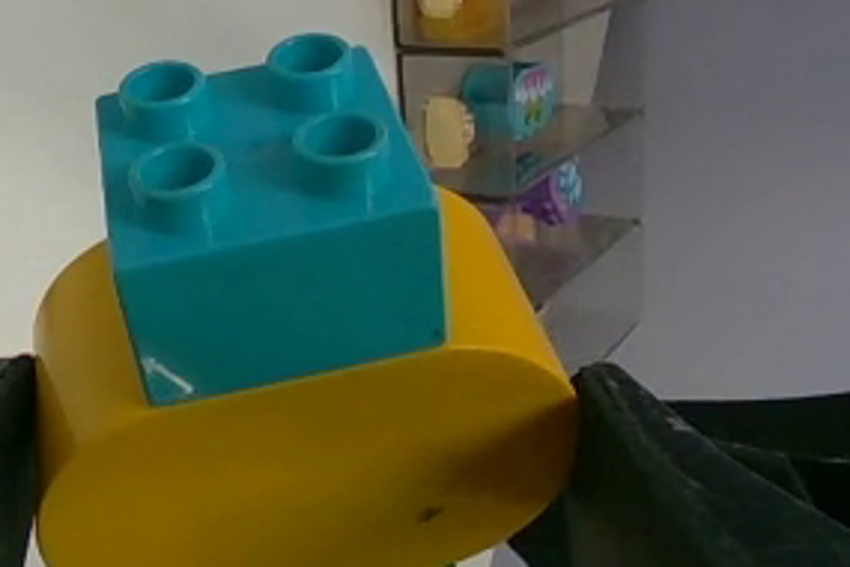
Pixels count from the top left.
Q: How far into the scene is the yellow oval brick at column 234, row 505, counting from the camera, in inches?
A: about 5.0 in
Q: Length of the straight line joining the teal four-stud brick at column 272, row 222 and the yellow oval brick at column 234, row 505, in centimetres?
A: about 3.7 cm
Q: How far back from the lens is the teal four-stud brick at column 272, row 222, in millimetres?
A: about 106 mm
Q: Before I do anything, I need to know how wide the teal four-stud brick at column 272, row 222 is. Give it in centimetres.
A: about 3.0 cm
